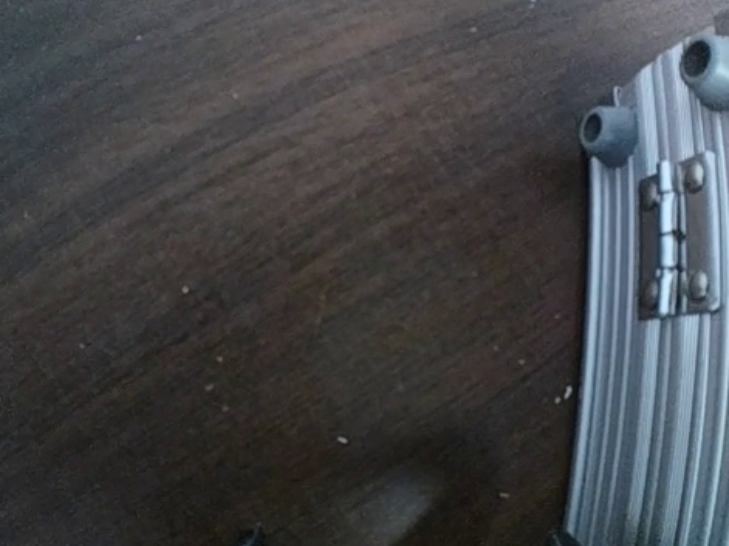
**Find which of the spot at pixel [96, 36] and the spot at pixel [554, 17] lies farther from the camera.**
The spot at pixel [554, 17].

**Find which of the spot at pixel [714, 511] and the spot at pixel [248, 82] lies farther from the camera.**
The spot at pixel [248, 82].

**How far into the scene is the spot at pixel [508, 498], counting from the camera, in centimetres?**
About 10.8 cm.

**The spot at pixel [527, 539] — depth, in centimetres?**
About 10.7 cm.

